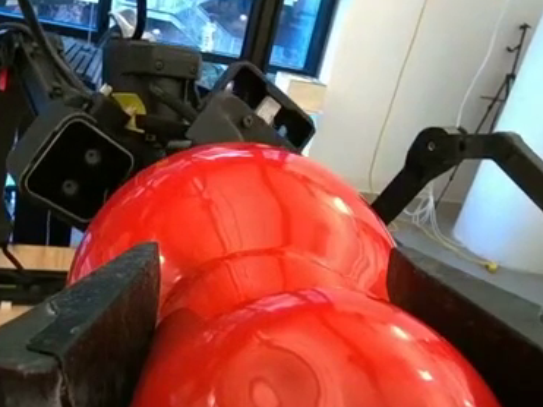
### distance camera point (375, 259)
I'd say 118 mm.

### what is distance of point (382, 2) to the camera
2361 mm or so.

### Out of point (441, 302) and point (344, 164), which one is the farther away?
Point (344, 164), it's more distant.

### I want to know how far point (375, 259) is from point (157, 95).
I'd say 190 mm.

